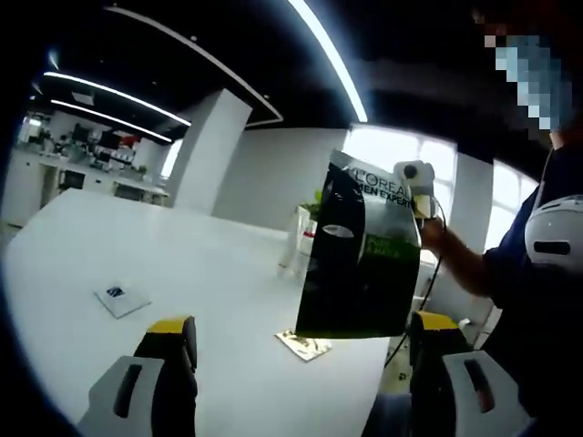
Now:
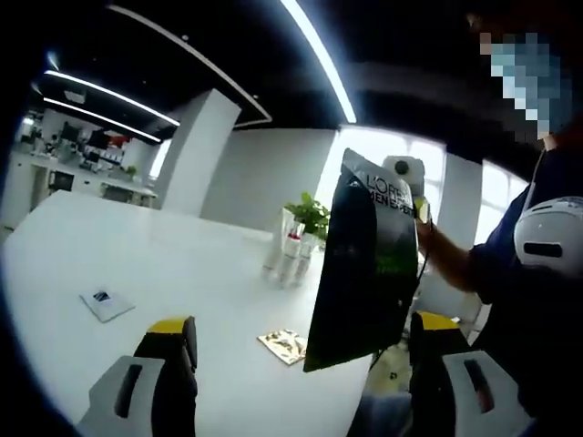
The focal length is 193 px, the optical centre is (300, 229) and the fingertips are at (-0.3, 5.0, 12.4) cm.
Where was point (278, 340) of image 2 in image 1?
[295, 337]
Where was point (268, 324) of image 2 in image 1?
[284, 321]
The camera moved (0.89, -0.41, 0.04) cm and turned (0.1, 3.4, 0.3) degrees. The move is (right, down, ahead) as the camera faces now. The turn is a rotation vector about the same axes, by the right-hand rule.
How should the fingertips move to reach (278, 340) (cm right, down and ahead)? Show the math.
Match in image 1: (295, 337)
Lens distortion: too large to triangulate
Depth by eye ≈ 23.1 cm
Right of the camera ≈ -3.0 cm
Down from the camera ≈ 15.1 cm
Offset = (right, down, depth) - fingertips = (-3.0, 15.1, 23.1) - (-0.3, 5.0, 12.4) = (-2.7, 10.1, 10.7) cm
If I closed now, would that point be between the fingertips? no
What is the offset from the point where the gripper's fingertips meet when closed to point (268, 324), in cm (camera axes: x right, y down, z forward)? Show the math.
Match in image 1: (284, 321)
Lens distortion: small
Corrected for the turn = (284, 321) rotated by (-0.1, -3.4, -0.3) degrees = (273, 322)
Shift in x = 273 - 268 = 5 px, too small to triangulate
Depth by eye ≈ 27.0 cm
Right of the camera ≈ -5.0 cm
Down from the camera ≈ 14.6 cm
Offset = (right, down, depth) - fingertips = (-5.0, 14.6, 27.0) - (-0.3, 5.0, 12.4) = (-4.7, 9.6, 14.6) cm
If I closed now, would that point be between the fingertips? no
